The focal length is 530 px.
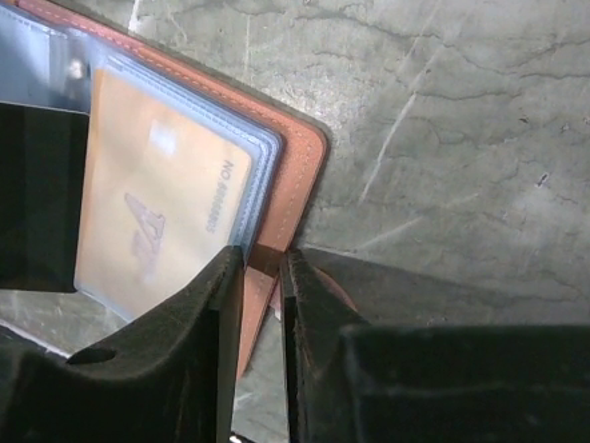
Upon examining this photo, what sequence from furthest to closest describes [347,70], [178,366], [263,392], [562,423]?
[263,392] → [347,70] → [178,366] → [562,423]

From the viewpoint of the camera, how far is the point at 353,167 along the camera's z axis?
131 mm

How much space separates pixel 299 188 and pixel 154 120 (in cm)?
4.4

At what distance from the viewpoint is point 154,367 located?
6.4cm

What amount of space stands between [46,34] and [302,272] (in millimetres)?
100

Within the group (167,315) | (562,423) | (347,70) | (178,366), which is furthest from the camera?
(347,70)

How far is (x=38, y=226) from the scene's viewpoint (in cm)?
17.5

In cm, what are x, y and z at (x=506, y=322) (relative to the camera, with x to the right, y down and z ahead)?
(5.3, 2.5, 13.3)

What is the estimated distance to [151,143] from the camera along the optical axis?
14.5 cm

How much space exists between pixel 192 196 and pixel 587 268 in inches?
3.92

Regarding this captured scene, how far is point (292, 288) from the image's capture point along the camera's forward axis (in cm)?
11.0

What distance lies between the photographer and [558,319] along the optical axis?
0.416 feet

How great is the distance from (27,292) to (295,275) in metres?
0.168

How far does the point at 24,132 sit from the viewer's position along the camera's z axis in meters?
0.153

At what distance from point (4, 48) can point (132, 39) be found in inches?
1.74

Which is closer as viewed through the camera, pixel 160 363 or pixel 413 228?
pixel 160 363

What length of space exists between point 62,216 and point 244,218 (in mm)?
72

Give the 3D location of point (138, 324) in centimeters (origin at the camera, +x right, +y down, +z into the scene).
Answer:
(-2.7, 1.8, 9.0)

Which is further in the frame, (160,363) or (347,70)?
(347,70)

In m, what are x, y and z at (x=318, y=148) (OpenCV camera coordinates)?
(0.006, -0.018, 0.130)

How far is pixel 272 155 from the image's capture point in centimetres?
13.1

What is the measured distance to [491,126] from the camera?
0.111m

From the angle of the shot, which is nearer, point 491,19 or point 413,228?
point 491,19
